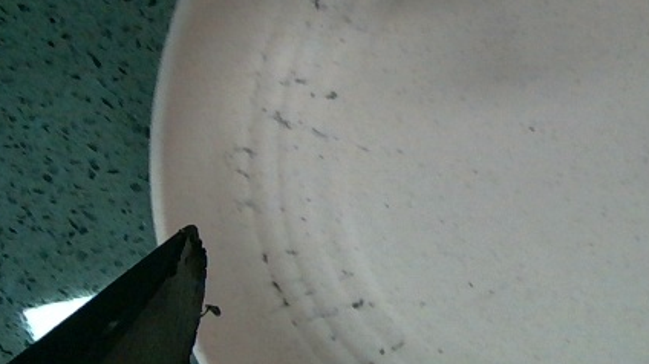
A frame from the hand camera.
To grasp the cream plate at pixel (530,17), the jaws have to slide right.
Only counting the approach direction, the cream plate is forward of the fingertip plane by 0.060 m.
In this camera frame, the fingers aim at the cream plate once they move up.
